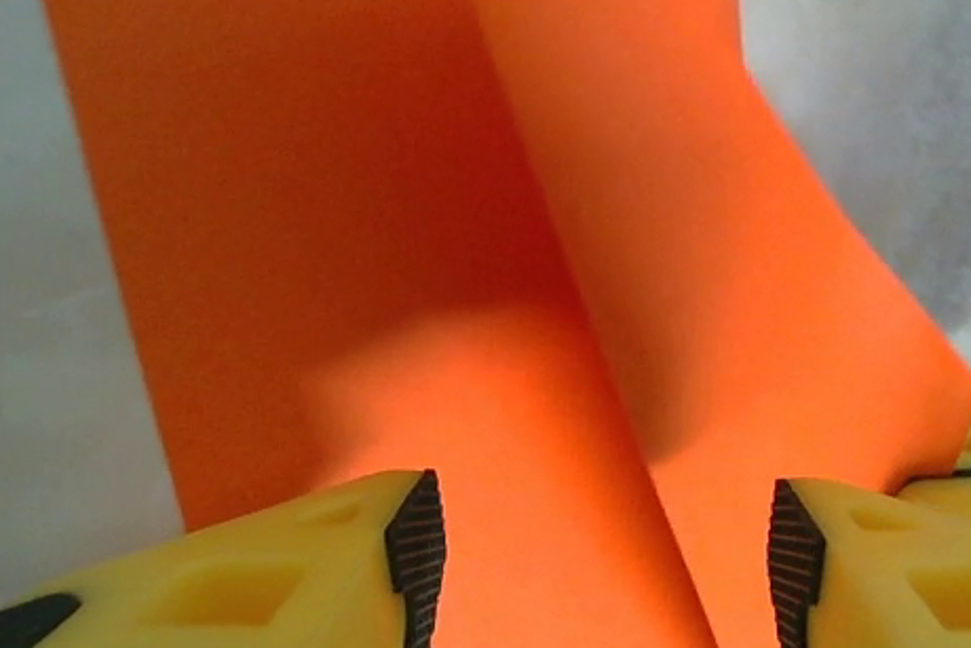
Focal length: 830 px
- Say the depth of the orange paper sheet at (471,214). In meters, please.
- 0.108m
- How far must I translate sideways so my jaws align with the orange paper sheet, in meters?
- left by 0.018m
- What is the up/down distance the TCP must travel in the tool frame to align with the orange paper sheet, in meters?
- up by 0.024m
